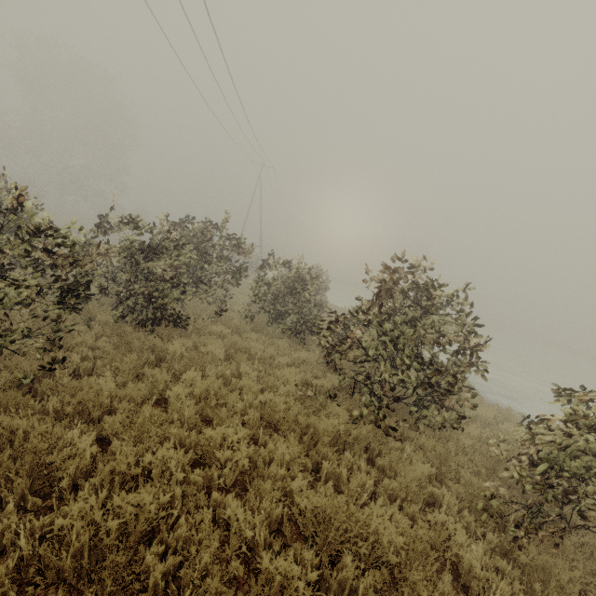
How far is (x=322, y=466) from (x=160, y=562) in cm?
253

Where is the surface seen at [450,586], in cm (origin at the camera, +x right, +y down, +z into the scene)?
(187, 354, 366)

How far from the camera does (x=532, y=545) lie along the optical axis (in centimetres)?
377

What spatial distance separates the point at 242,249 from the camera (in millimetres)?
9336

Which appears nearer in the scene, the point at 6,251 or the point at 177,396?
the point at 6,251

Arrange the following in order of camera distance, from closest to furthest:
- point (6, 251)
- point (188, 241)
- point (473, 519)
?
1. point (6, 251)
2. point (473, 519)
3. point (188, 241)

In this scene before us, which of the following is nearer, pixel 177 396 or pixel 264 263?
pixel 177 396

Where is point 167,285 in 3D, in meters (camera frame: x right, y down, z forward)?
(-3.39, -0.33, 7.73)

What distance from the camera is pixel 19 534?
9.36ft

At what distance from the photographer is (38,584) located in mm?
2615

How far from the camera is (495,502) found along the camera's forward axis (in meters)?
4.50

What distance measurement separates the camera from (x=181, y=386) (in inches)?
220

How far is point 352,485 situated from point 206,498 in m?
2.12

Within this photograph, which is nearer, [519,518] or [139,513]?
[139,513]

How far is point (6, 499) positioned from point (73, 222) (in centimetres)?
375

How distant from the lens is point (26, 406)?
3924 millimetres

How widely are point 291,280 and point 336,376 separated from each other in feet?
13.9

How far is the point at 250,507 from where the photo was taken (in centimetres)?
362

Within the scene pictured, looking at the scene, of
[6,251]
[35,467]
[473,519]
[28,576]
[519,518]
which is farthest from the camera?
[519,518]

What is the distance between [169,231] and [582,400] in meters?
8.52

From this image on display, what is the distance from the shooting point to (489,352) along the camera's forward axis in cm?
2780

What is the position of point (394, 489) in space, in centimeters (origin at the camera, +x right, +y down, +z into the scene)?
(151, 301, 468)
